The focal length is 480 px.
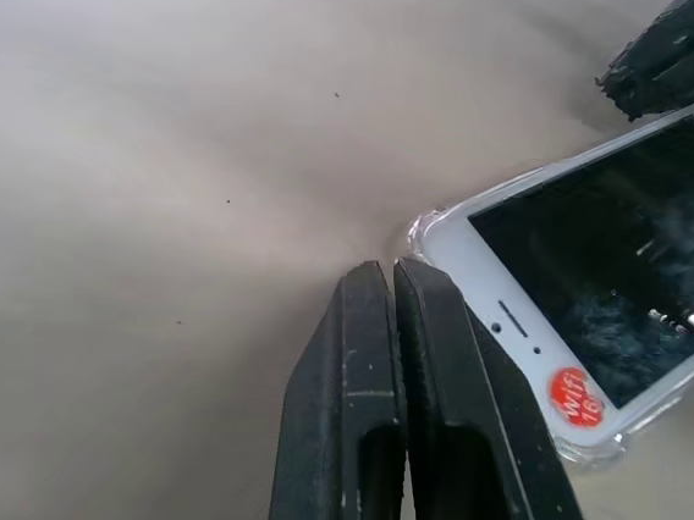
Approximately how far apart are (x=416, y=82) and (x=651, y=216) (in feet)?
0.24

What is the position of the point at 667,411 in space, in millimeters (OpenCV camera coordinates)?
(70, 33, 104)

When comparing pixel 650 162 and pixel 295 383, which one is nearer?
pixel 295 383

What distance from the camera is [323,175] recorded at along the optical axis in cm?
11.4

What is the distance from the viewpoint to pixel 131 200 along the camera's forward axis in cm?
10.2

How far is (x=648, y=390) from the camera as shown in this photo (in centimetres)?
10.4

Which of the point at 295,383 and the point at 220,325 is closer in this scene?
the point at 295,383

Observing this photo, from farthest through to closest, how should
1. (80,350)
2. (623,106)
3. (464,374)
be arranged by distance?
(623,106), (80,350), (464,374)

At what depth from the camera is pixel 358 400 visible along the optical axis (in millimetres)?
60

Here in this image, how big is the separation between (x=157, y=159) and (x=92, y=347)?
0.148ft

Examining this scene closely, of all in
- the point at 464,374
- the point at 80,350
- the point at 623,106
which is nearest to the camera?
the point at 464,374

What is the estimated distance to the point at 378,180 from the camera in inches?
4.61

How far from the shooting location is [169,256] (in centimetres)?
9.8

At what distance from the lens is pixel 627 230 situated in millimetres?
125

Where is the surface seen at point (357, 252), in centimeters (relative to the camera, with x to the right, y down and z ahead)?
(0.2, -0.2, 10.5)

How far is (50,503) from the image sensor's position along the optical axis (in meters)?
0.07

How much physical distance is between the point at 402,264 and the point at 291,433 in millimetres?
47

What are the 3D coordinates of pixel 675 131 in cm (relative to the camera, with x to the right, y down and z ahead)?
(10.1, -4.0, 14.7)

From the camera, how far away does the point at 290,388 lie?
66 millimetres

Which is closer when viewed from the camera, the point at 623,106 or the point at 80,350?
the point at 80,350

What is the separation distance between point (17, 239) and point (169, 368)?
4.1 cm

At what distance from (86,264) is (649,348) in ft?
0.40

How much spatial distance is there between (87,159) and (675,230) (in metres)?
0.15
